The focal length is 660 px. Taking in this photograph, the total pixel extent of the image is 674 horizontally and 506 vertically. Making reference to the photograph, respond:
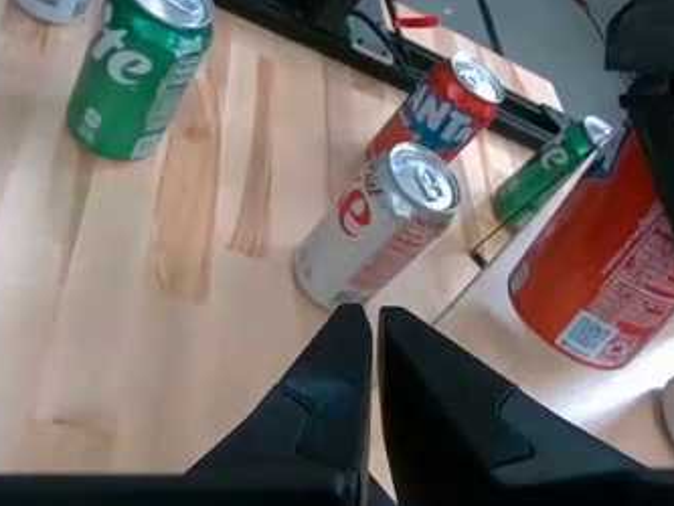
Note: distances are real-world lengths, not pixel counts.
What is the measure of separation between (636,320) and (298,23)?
18.87 inches

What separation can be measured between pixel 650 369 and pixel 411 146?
0.190 m

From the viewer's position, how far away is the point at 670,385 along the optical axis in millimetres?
354

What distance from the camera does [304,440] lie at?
0.212ft

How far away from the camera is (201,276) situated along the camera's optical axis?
43.0cm

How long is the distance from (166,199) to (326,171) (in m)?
0.157

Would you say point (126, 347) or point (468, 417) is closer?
point (468, 417)

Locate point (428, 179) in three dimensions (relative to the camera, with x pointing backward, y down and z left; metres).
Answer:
(-0.411, -0.046, -0.056)

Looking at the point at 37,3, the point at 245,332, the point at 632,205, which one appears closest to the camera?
the point at 632,205

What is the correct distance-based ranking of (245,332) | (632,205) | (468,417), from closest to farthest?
(468,417) < (632,205) < (245,332)

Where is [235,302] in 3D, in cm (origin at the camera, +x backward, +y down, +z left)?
(-43.3, 3.2, 6.7)

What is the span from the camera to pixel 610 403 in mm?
336

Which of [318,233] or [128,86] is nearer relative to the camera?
[128,86]

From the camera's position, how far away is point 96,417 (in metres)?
0.344

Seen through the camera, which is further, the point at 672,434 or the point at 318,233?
the point at 318,233

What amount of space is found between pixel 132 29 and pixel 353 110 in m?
0.303

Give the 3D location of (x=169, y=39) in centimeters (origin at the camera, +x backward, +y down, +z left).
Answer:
(-36.7, -12.1, 9.6)

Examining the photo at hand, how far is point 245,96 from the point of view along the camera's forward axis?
561 millimetres

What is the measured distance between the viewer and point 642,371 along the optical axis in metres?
0.368

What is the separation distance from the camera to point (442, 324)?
1.000 ft

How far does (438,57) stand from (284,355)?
464mm

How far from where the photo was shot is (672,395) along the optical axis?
1.140ft

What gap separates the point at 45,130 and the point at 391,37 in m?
0.403
